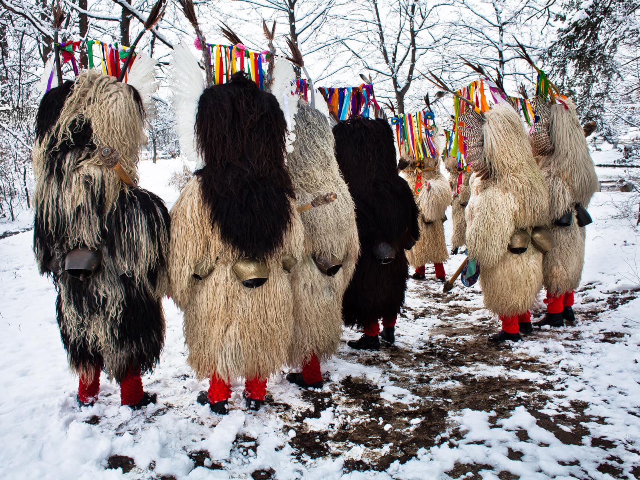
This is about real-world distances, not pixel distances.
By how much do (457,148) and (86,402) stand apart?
4.22m

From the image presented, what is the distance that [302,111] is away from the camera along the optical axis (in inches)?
115

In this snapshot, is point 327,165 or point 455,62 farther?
point 455,62

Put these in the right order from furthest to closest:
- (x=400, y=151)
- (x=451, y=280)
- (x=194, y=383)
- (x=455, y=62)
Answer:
(x=455, y=62) > (x=400, y=151) > (x=451, y=280) > (x=194, y=383)

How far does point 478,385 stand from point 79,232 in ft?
8.89

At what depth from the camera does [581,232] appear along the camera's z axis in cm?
397

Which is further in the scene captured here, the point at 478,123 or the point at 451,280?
the point at 451,280

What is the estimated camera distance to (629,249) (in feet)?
18.6

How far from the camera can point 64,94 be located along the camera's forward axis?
2330 mm

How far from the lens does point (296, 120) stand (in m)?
2.89

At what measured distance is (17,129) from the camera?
8666 mm

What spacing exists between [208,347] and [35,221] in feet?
3.94

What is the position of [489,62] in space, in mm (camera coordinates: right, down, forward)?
(4093, -4289, 10364)

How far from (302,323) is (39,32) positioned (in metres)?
5.65

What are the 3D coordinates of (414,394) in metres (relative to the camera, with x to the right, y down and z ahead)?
(0.64, 1.05, 2.90)

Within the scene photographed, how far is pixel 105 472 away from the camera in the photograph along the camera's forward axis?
77.5 inches

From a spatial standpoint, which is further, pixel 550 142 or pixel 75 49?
pixel 550 142

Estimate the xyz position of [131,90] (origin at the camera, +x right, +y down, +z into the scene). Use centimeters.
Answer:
(-108, -86, 243)

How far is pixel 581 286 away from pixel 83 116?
5344 millimetres

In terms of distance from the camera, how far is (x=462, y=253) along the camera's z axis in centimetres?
796

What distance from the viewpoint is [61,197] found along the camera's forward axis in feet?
7.42

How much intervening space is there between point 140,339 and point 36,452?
2.28ft

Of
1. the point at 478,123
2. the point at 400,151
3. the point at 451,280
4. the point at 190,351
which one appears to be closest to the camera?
the point at 190,351
